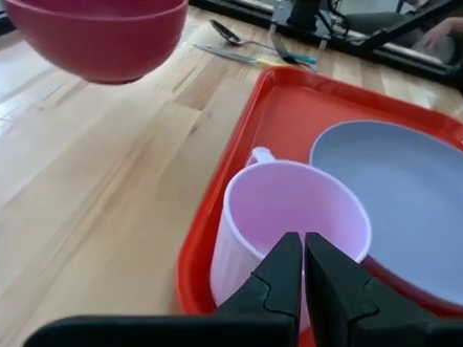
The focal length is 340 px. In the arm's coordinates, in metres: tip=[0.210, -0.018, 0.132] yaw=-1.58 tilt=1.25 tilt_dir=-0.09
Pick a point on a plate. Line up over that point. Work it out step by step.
Plate: pixel (462, 246)
Spot straight below the gripper: below the image
Error right in the image ≈ 0.216 m
Error up in the image ≈ 0.158 m
Image right, in the arm's axes = (cos(yaw), sin(yaw)) = (cos(-1.58), sin(-1.58)) = (-0.009, -1.000)
Image up, in the arm's axes = (-sin(yaw), cos(yaw)) = (1.000, -0.009)
Move = error right * image right + error up * image up = 0.216 * (-0.009, -1.000) + 0.158 * (1.000, -0.009) = (0.156, -0.217) m
Goal = tip + move = (0.210, -0.018) + (0.156, -0.217) = (0.366, -0.235) m
Length of the move = sqrt(0.156^2 + (-0.217)^2) = 0.267 m
Already lined up (within 0.02 m)? 0.267 >= 0.02, so no
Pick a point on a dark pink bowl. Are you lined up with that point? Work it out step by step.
Dark pink bowl: pixel (108, 40)
Spot straight below the gripper: below the image
Error right in the image ≈ -0.136 m
Error up in the image ≈ 0.195 m
Image right, in the arm's axes = (cos(yaw), sin(yaw)) = (cos(-1.58), sin(-1.58)) = (-0.009, -1.000)
Image up, in the arm's axes = (-sin(yaw), cos(yaw)) = (1.000, -0.009)
Move = error right * image right + error up * image up = -0.136 * (-0.009, -1.000) + 0.195 * (1.000, -0.009) = (0.196, 0.134) m
Goal = tip + move = (0.210, -0.018) + (0.196, 0.134) = (0.406, 0.116) m
Length of the move = sqrt(0.196^2 + 0.134^2) = 0.237 m
Lined up (within 0.02 m)? 0.237 >= 0.02, so no
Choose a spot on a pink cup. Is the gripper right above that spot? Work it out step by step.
Pink cup: pixel (285, 198)
Spot straight below the gripper: below the image
Error right in the image ≈ 0.014 m
Error up in the image ≈ 0.108 m
Image right, in the arm's axes = (cos(yaw), sin(yaw)) = (cos(-1.58), sin(-1.58)) = (-0.009, -1.000)
Image up, in the arm's axes = (-sin(yaw), cos(yaw)) = (1.000, -0.009)
Move = error right * image right + error up * image up = 0.014 * (-0.009, -1.000) + 0.108 * (1.000, -0.009) = (0.108, -0.015) m
Goal = tip + move = (0.210, -0.018) + (0.108, -0.015) = (0.318, -0.033) m
Length of the move = sqrt(0.108^2 + (-0.015)^2) = 0.109 m
Lined up (within 0.02 m)? 0.109 >= 0.02, so no
